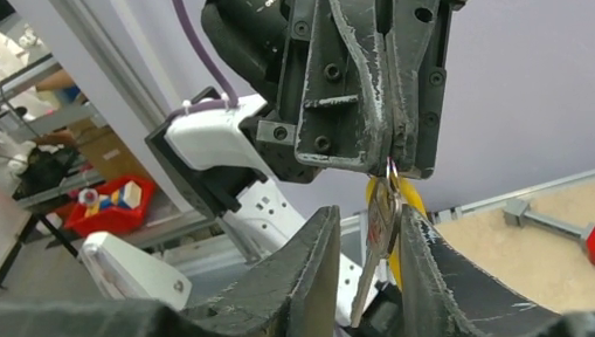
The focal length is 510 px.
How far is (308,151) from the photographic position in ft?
0.68

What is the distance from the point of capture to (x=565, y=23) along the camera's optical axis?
0.68m

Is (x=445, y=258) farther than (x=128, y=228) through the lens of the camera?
No

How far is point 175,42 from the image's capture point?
0.78 m

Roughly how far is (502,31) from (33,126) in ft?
3.17

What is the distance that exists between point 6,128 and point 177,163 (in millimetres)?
761

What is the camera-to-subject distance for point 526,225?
0.76 metres

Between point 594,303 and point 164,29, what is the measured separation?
0.71 m

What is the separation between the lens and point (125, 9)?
2.486 feet

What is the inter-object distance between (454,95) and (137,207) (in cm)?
82.4

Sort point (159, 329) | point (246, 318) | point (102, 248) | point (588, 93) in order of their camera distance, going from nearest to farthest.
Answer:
point (159, 329), point (246, 318), point (588, 93), point (102, 248)

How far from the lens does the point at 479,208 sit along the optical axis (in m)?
0.85

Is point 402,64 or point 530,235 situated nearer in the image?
point 402,64

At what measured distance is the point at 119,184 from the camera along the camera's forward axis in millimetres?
1330

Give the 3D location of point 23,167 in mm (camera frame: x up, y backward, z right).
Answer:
(3, -1629, -803)

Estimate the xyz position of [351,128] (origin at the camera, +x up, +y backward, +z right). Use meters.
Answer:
(0.016, -0.198, 0.021)

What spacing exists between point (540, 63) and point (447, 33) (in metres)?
0.58

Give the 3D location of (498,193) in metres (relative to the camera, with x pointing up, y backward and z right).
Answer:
(-0.046, -0.874, 0.361)

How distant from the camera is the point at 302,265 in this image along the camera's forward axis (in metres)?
0.10

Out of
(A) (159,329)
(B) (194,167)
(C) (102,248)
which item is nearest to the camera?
(A) (159,329)

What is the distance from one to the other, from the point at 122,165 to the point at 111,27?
2.009 ft

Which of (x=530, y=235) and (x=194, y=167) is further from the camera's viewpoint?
(x=530, y=235)

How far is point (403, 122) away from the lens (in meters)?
0.14
